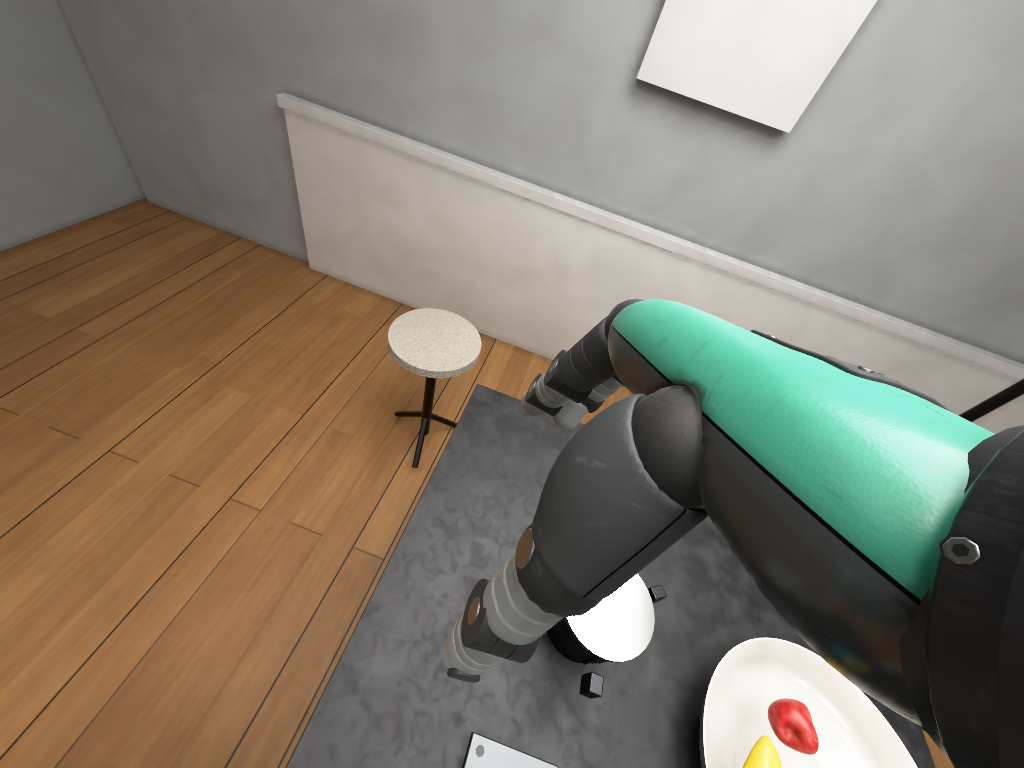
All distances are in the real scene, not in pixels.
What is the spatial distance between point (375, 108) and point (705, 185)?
5.062 ft

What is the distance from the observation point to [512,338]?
2.484 m

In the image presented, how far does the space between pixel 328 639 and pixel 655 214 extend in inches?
84.38

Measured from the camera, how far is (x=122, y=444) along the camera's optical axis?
157.4cm

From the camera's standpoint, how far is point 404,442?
187.6 cm

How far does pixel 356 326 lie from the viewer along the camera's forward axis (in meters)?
2.307

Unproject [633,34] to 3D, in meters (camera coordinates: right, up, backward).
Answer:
(0.443, 1.274, -1.430)

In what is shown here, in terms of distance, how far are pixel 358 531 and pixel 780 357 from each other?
68.15 inches

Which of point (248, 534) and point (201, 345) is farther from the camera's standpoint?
point (201, 345)

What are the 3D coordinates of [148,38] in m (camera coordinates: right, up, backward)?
(-1.767, 1.679, -1.907)

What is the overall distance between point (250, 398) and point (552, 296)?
1.599 m

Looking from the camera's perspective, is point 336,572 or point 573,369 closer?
point 573,369

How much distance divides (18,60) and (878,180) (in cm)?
387.9

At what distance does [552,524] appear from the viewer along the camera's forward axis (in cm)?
11.0

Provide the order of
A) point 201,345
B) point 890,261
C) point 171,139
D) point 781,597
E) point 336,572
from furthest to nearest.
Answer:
point 171,139 > point 201,345 > point 890,261 > point 336,572 > point 781,597

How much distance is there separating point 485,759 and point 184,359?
2.167m

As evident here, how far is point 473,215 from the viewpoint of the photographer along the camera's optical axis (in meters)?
2.008

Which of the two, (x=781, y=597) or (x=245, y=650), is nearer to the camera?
(x=781, y=597)

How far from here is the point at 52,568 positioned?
127.4 cm

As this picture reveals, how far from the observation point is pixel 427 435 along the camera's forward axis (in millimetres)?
1931

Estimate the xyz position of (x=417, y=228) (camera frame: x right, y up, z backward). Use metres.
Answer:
(-0.517, 0.850, -2.145)

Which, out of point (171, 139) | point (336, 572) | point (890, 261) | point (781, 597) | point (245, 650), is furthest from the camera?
point (171, 139)

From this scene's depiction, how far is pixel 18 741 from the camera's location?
1030 mm
